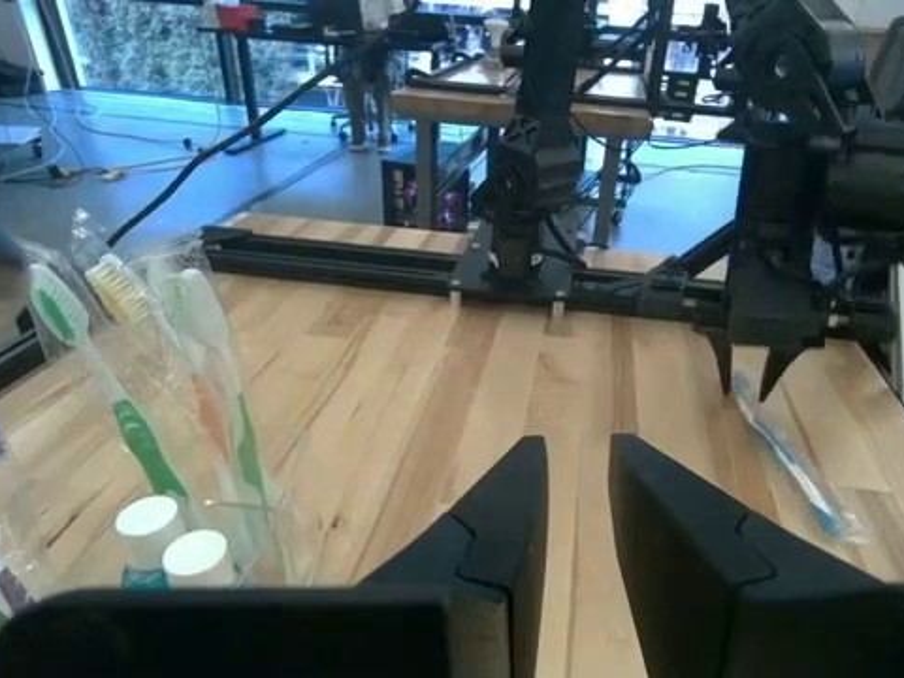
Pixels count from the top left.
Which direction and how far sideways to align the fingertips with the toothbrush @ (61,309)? 18.8 centimeters left
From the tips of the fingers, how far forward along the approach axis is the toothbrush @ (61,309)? 12.3 centimeters
